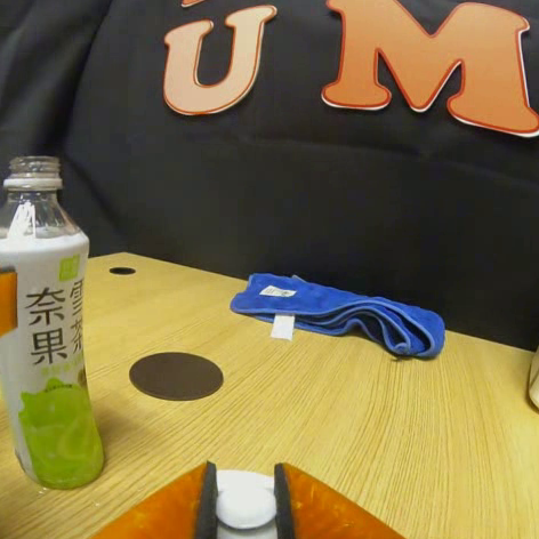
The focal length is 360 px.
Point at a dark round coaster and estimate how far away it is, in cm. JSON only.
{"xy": [178, 377], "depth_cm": 34.9}
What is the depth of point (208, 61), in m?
0.570
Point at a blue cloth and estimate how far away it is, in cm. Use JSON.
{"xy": [331, 312], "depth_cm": 50.6}
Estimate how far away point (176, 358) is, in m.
0.390
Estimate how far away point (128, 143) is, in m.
0.743
